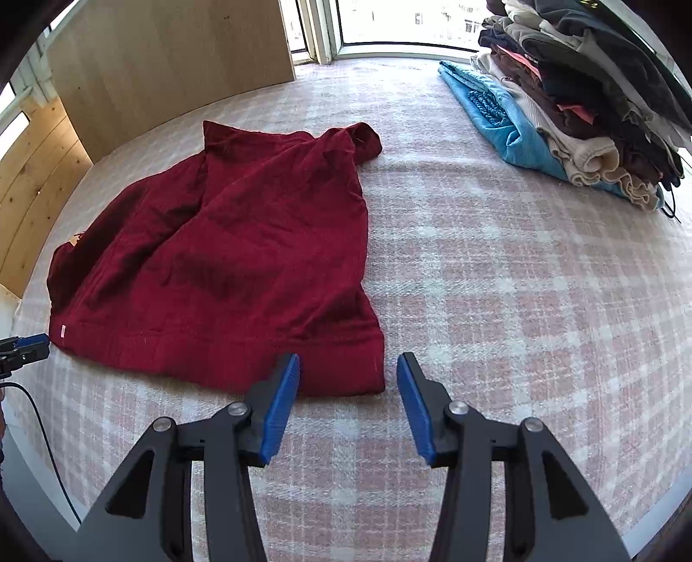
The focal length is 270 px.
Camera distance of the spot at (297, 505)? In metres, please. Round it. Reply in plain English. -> The depth of the spot at (297, 505) is 0.10 m.
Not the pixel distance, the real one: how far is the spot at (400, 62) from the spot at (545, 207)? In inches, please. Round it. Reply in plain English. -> The spot at (400, 62) and the spot at (545, 207) sit about 14 in from each other.
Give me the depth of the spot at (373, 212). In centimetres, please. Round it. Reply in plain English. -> Measured from the camera, the spot at (373, 212) is 18 cm away.
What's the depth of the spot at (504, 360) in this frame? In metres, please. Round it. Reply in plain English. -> The depth of the spot at (504, 360) is 0.13 m.
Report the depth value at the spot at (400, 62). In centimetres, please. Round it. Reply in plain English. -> The spot at (400, 62) sits 33 cm from the camera.
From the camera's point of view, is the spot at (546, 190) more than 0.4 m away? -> no
